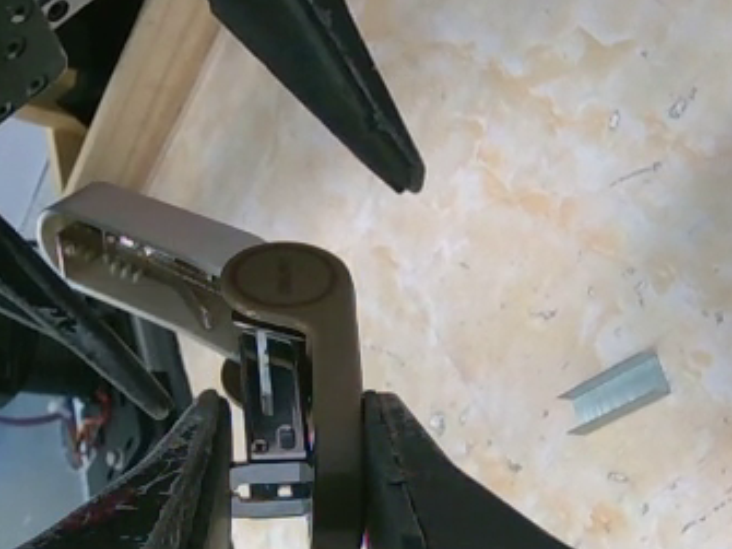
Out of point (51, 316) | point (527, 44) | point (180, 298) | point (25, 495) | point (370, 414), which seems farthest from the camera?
point (25, 495)

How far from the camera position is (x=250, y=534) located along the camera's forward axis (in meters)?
0.434

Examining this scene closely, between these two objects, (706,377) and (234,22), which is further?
(706,377)

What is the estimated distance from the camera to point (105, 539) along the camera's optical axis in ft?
0.266

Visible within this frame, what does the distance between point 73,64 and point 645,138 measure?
0.401 m

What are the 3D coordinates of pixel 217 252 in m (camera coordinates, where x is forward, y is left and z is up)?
(0.177, 0.031, 0.004)

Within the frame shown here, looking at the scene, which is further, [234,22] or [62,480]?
[62,480]

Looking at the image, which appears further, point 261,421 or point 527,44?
point 527,44

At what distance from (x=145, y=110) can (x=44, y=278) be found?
0.446 m

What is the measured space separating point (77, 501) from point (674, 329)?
0.502 metres

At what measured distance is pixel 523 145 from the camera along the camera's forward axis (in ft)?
1.053

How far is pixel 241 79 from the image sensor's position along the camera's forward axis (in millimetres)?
523

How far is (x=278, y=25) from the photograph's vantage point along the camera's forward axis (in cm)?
17.8

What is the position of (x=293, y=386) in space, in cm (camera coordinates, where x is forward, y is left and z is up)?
(15.1, 1.3, -2.0)

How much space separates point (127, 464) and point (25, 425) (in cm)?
27.2

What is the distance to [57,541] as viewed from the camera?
80 millimetres

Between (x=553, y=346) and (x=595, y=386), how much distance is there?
0.024 meters

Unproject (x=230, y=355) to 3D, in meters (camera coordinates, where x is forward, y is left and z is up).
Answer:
(0.179, 0.029, -0.017)

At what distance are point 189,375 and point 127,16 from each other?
23.9cm

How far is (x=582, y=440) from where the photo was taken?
27.8cm

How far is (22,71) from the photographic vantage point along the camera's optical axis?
18.7 centimetres

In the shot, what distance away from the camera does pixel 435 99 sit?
36.7 cm

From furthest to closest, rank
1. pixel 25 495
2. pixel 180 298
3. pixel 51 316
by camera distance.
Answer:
pixel 25 495 → pixel 180 298 → pixel 51 316
